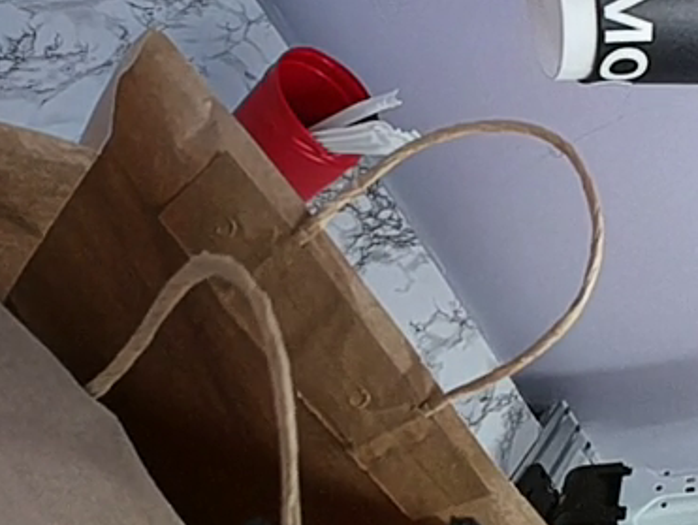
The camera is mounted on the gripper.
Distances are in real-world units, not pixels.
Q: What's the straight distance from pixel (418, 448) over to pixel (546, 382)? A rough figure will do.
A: About 622 mm.
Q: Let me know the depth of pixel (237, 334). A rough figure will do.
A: That's 239 mm.
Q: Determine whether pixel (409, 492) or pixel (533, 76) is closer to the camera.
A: Pixel (409, 492) is closest.
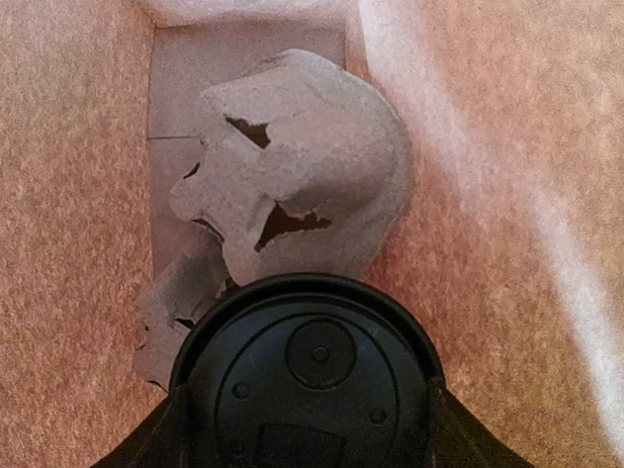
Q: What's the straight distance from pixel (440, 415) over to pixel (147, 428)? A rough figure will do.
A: About 68 mm.
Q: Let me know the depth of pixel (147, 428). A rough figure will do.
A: That's 64 mm.
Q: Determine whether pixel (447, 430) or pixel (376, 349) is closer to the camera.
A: Pixel (447, 430) is closest.
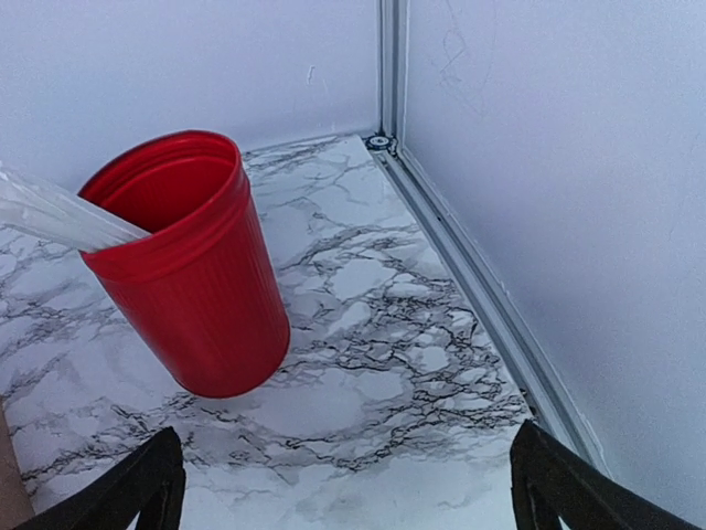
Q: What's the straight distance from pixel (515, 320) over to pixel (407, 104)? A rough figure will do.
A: About 330 mm.
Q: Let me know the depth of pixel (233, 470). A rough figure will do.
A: That's 218 mm.
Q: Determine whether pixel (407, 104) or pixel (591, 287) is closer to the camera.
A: Pixel (591, 287) is closest.
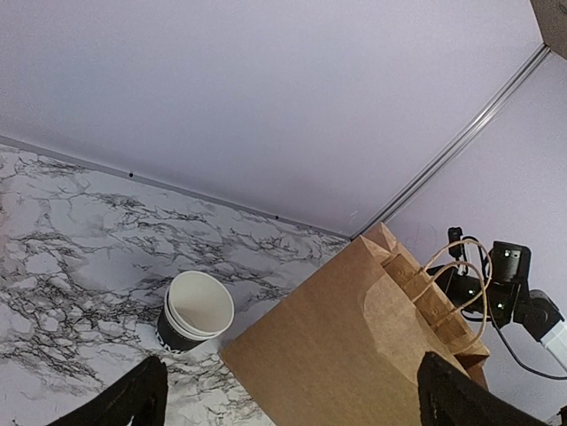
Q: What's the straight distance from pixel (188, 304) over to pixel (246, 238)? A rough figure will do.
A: About 305 mm.
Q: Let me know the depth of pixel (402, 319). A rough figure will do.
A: That's 283 mm.
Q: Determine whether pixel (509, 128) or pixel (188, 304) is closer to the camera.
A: Pixel (188, 304) is closest.
